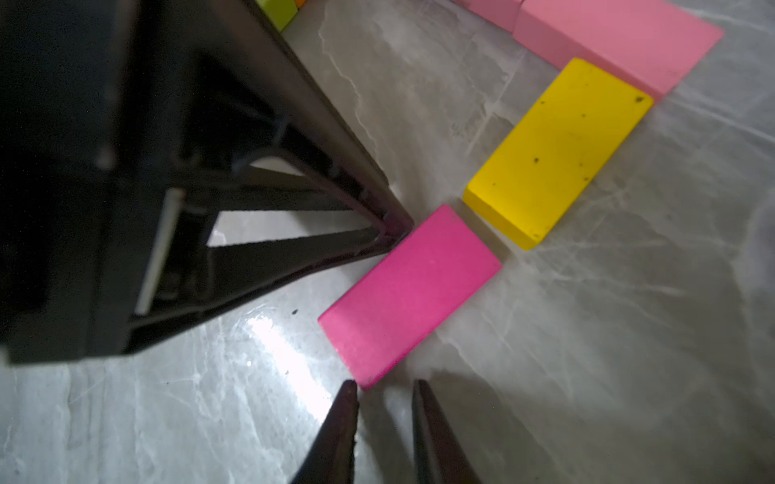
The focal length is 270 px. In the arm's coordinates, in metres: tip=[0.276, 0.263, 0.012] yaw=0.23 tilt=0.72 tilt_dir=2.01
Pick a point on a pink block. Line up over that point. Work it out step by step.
Pink block: pixel (440, 266)
Going straight down, the gripper lands at: (389, 392)
Error right in the image ≈ 0.020 m
Error up in the image ≈ 0.042 m
Image right, in the arm's axes = (cos(yaw), sin(yaw)) = (cos(0.23), sin(0.23)) = (0.974, 0.228)
Image up, in the arm's axes = (-sin(yaw), cos(yaw)) = (-0.228, 0.974)
Move = error right × image right + error up × image up = 0.020 × (0.974, 0.228) + 0.042 × (-0.228, 0.974) = (0.010, 0.045) m
New position = tip + move = (0.276, 0.263) + (0.010, 0.045) = (0.286, 0.308) m
Length of the move = √(0.010² + 0.045²) = 0.046 m
Lined up already (within 0.02 m)? 0.046 ≥ 0.02, so no
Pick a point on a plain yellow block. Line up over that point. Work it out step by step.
Plain yellow block: pixel (545, 163)
Going straight down, the gripper lands at: (389, 392)
Error right in the image ≈ 0.056 m
Error up in the image ≈ 0.073 m
Image right, in the arm's axes = (cos(yaw), sin(yaw)) = (cos(0.23), sin(0.23)) = (0.974, 0.228)
Image up, in the arm's axes = (-sin(yaw), cos(yaw)) = (-0.228, 0.974)
Move = error right × image right + error up × image up = 0.056 × (0.974, 0.228) + 0.073 × (-0.228, 0.974) = (0.038, 0.084) m
New position = tip + move = (0.276, 0.263) + (0.038, 0.084) = (0.314, 0.347) m
Length of the move = √(0.038² + 0.084²) = 0.092 m
Lined up already (within 0.02 m)? 0.092 ≥ 0.02, so no
